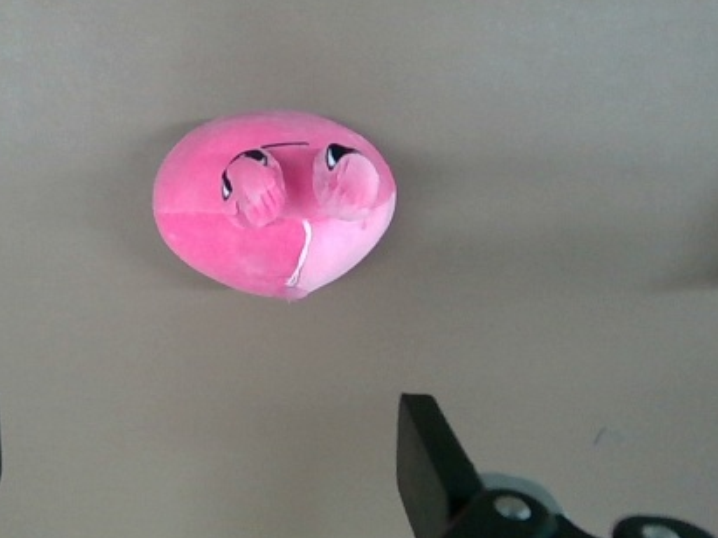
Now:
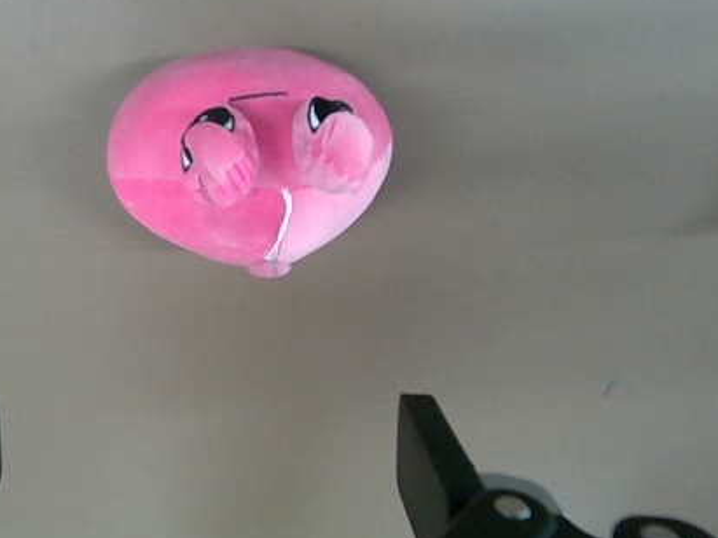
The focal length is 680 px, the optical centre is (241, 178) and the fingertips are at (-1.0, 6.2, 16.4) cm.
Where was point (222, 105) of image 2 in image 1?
[256, 149]
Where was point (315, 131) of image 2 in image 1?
[332, 169]
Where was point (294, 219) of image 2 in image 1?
[312, 247]
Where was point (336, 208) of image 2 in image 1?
[348, 240]
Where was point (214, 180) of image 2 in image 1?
[250, 203]
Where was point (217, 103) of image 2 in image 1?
[252, 148]
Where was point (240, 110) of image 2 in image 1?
[270, 153]
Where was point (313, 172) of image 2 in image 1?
[330, 202]
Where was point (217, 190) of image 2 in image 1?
[252, 211]
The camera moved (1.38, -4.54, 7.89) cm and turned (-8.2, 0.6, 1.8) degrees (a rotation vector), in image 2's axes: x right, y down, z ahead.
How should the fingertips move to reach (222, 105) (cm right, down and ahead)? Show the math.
Same point in image 1: (256, 149)
Lens distortion: small
Corrected for the turn = (256, 149) rotated by (8.2, -0.6, -1.8) degrees = (247, 50)
Disparity in y = 50 - 105 = -55 px
Pixels from centre = 50 - 178 = -128 px
Depth = (focal length * move down - pixels from centre * move ahead) / disparity = (680 * (-4.54) - (-128) * 7.89) / (-55) = (-3087.2 - (-1009.92)) / (-55) = -2077.28 / (-55) = 37.8 cm
Right of the camera = (x - centre x) * depth / focal length = (222 - 241) * 37.8 / 680 = -1.1 cm
Down from the camera = (y - centre y) * depth / focal length = (105 - 178) * 37.8 / 680 = -4.1 cm
From the fingertips = (right, down, depth) - fingertips = (-1.1, -4.1, 37.8) - (-1.0, 6.2, 16.4) = (-0.1, -10.3, 21.4) cm
Between the fingers? no
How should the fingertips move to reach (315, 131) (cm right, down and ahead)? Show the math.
Same point in image 1: (332, 169)
Lens distortion: small
Corrected for the turn = (332, 169) rotated by (8.2, -0.6, -1.8) degrees = (324, 68)
Disparity in y = 68 - 131 = -63 px
Pixels from centre = 68 - 178 = -110 px
Depth = (focal length * move down - pixels from centre * move ahead) / disparity = (680 * (-4.54) - (-110) * 7.89) / (-63) = (-3087.2 - (-867.9)) / (-63) = -2219.3 / (-63) = 35.2 cm
Right of the camera = (x - centre x) * depth / focal length = (315 - 241) * 35.2 / 680 = 3.8 cm
Down from the camera = (y - centre y) * depth / focal length = (131 - 178) * 35.2 / 680 = -2.4 cm
From the fingertips = (right, down, depth) - fingertips = (3.8, -2.4, 35.2) - (-1.0, 6.2, 16.4) = (4.8, -8.6, 18.8) cm
Between the fingers? no
